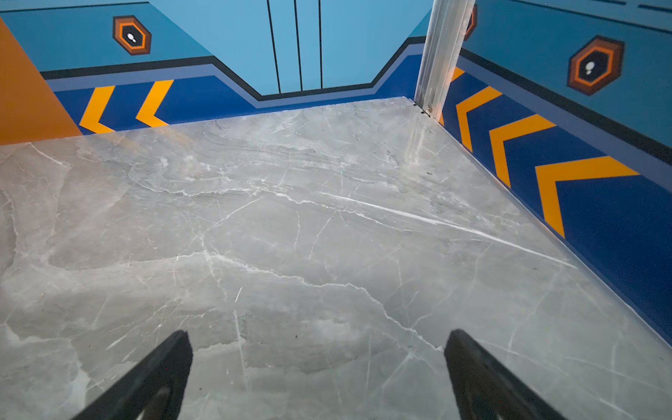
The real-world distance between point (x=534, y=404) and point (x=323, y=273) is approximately 16 cm.
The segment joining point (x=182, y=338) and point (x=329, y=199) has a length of 19 cm.
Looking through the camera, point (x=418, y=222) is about 25 cm away.
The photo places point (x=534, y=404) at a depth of 7 cm.
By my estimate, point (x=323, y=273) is 21 cm from the camera.
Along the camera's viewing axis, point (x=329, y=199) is 27 cm out.
